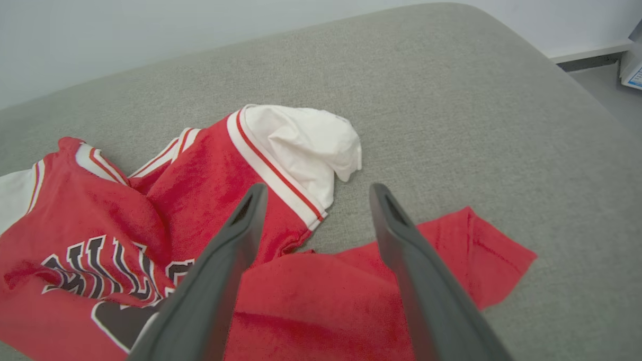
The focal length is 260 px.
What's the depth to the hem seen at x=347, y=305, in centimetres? 13.5 centimetres
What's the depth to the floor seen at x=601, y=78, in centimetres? 62.0 centimetres
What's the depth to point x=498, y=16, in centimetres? 56.4 centimetres
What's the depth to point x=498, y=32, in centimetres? 31.7 centimetres
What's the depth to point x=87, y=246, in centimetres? 17.2 centimetres
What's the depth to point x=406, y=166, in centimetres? 20.9 centimetres
